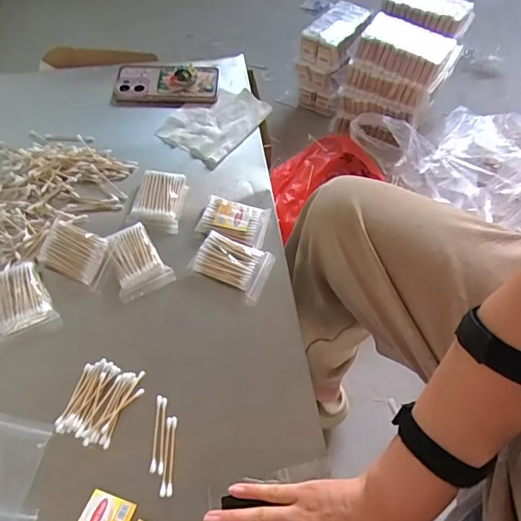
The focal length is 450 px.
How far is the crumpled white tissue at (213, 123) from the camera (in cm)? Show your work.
Opposite edges: (156, 133), (271, 107)
True span ≈ 17.9 cm
Apparent span = √((271 - 156)² + (133 - 107)²) = 118 px
Depth = focal length · true span / apparent span = 450 · 17.9 / 118 = 68.3 cm
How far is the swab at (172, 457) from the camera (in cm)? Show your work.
Opposite edges: (174, 416), (169, 497)
True span ≈ 8.1 cm
Apparent span = √((174 - 169)² + (497 - 416)²) = 81 px
Depth = focal length · true span / apparent span = 450 · 8.1 / 81 = 45.0 cm
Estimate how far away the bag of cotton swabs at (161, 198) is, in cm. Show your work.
Opposite edges: (170, 172), (151, 227)
True span ≈ 7.6 cm
Apparent span = √((170 - 151)² + (227 - 172)²) = 58 px
Depth = focal length · true span / apparent span = 450 · 7.6 / 58 = 59.0 cm
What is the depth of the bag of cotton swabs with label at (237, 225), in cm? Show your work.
Opposite edges: (202, 213), (266, 230)
True span ≈ 8.5 cm
Apparent span = √((266 - 202)² + (230 - 213)²) = 66 px
Depth = focal length · true span / apparent span = 450 · 8.5 / 66 = 58.0 cm
